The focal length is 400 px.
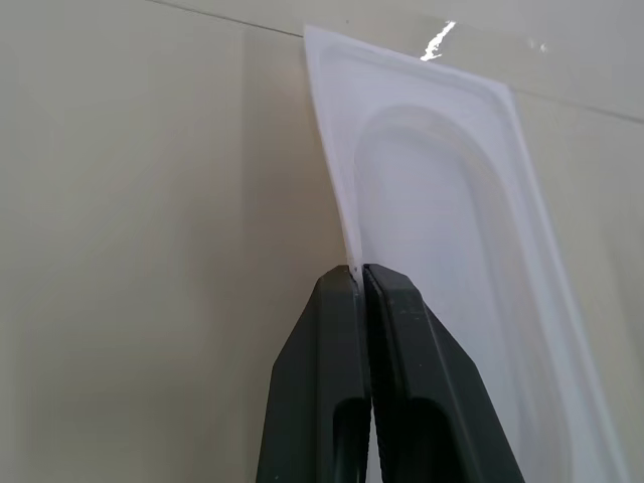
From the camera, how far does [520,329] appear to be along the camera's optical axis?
126 mm

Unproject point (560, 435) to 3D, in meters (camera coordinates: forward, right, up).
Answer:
(0.115, 0.070, -0.056)

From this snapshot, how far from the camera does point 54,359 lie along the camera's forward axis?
7.7 centimetres

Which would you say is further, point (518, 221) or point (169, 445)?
point (518, 221)

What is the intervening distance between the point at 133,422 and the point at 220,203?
5.2cm

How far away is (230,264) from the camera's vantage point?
9.6cm

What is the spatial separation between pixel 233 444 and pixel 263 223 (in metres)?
0.051

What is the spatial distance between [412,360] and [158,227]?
0.065 meters

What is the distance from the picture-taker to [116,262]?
0.287 ft

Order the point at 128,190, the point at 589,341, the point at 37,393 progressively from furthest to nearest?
the point at 589,341, the point at 128,190, the point at 37,393

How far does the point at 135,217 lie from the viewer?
93 millimetres

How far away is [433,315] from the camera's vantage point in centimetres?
7.2

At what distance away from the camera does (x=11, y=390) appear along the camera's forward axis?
73 mm

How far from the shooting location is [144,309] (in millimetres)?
86

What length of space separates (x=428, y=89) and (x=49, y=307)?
0.430ft

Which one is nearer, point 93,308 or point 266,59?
point 93,308

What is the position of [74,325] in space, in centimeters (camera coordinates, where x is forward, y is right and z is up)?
(8.0, -5.0, -1.7)

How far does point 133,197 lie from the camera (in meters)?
0.094

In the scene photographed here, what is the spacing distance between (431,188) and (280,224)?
5.8cm

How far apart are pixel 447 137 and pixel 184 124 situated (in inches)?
3.46

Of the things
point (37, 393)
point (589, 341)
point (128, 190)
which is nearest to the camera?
point (37, 393)

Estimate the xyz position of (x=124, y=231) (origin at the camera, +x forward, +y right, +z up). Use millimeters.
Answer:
(91, -45, 3)

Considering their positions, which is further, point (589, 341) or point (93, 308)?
point (589, 341)
